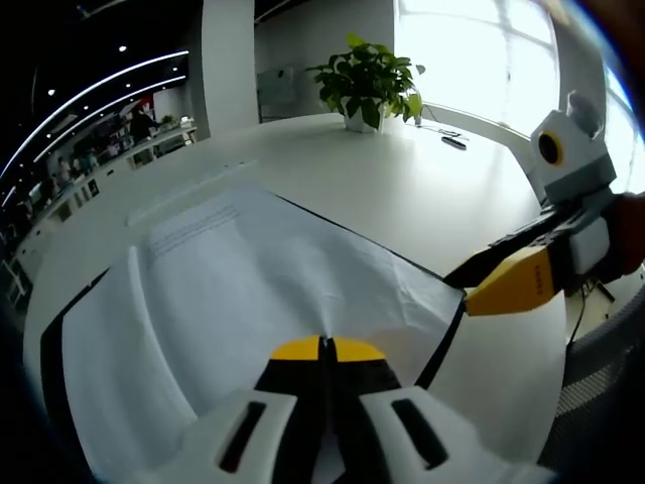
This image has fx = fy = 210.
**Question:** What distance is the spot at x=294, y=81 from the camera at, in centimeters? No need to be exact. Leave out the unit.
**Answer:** 237

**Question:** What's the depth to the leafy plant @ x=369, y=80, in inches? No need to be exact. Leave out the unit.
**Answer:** 19

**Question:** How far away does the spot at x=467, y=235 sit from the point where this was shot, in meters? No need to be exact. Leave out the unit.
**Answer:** 0.21

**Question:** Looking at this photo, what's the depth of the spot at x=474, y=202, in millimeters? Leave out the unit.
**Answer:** 277

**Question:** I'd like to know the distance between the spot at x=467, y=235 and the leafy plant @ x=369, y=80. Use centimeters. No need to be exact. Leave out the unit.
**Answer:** 56

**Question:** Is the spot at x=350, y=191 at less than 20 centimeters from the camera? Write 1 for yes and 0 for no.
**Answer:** 0

